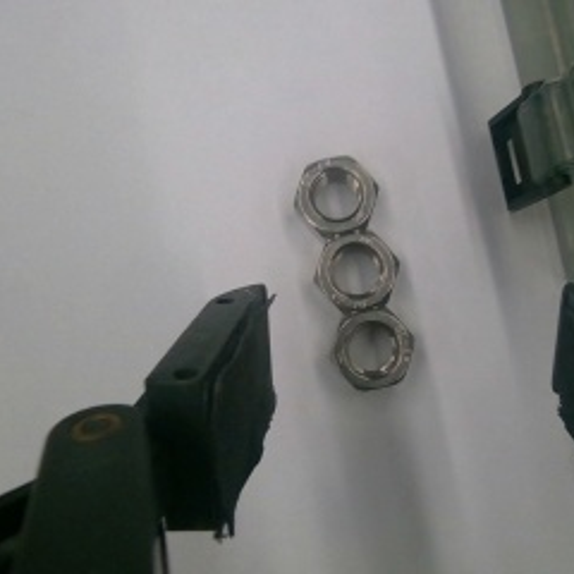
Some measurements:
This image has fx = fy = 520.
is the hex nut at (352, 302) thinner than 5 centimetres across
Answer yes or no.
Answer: yes
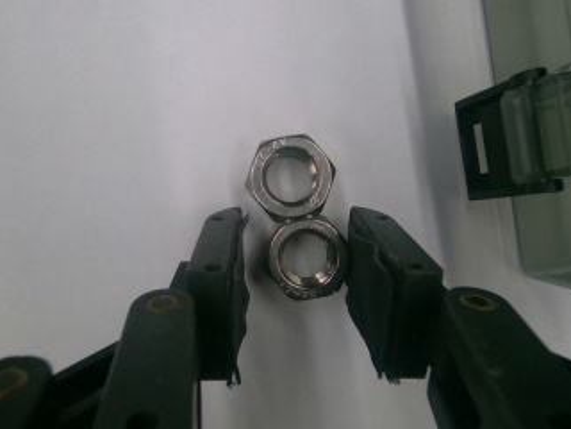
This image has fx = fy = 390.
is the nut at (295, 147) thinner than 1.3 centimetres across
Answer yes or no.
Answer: no
